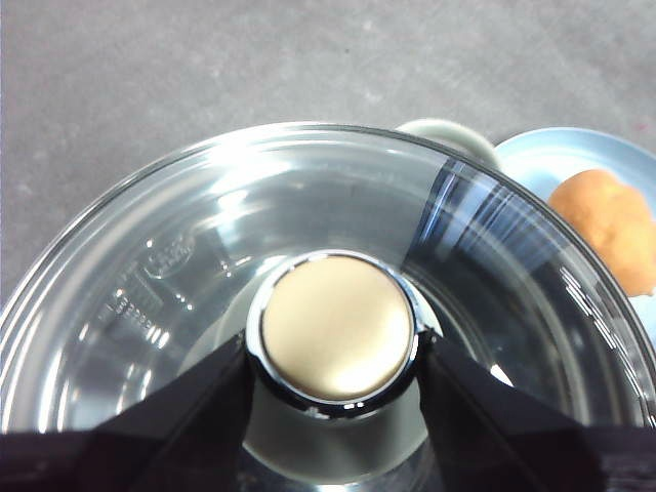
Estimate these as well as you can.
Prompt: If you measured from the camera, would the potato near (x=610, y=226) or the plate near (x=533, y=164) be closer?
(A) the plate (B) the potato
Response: (B) the potato

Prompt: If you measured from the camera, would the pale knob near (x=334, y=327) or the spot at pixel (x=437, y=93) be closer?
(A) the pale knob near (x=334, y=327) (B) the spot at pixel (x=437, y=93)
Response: (A) the pale knob near (x=334, y=327)

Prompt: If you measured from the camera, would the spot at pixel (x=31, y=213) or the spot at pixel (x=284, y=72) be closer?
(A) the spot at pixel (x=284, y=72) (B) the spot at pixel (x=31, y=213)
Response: (B) the spot at pixel (x=31, y=213)

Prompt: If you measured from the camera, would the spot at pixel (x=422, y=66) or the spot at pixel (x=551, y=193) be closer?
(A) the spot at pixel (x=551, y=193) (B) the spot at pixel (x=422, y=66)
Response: (A) the spot at pixel (x=551, y=193)

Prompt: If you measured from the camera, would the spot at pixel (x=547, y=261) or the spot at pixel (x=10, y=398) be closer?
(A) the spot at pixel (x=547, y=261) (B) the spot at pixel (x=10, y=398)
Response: (B) the spot at pixel (x=10, y=398)

